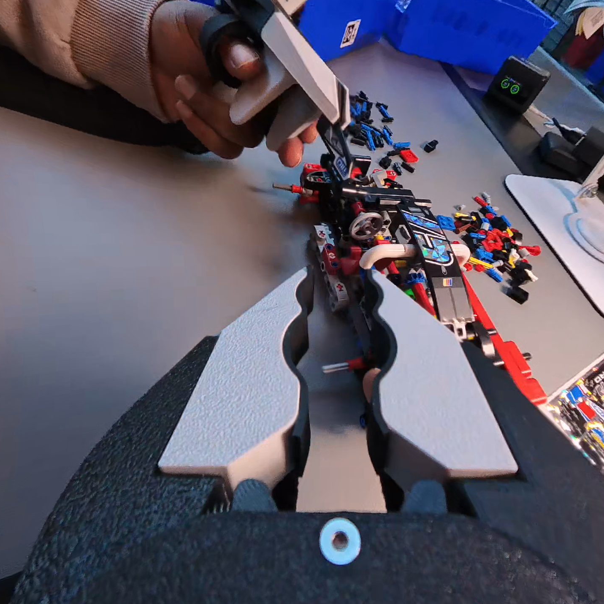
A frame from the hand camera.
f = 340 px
Need depth of the grey tabletop at (90, 249) from the camera. [cm] Roughly is fine. 23
From this vantage point, how far off is the spot at pixel (35, 442) (cm)? Roughly is fine. 17
From this vantage point, how far off is the spot at pixel (458, 116) (cm)? Roughly is fine. 47
Of the spot at pixel (487, 134) and the spot at pixel (41, 276), which has the smaller depth? spot at pixel (41, 276)
Give me the range from the camera to the spot at pixel (402, 436). [cm] Roughly is fine. 7
What's the 3D distance the spot at pixel (35, 442) to the grey tabletop at (90, 249) (cm)? Roughly is fine. 11
the depth at the spot at pixel (476, 136) (cm)? Roughly is fine. 45
Can you tell how far the spot at pixel (355, 101) is from the camera (cm)? Roughly is fine. 42
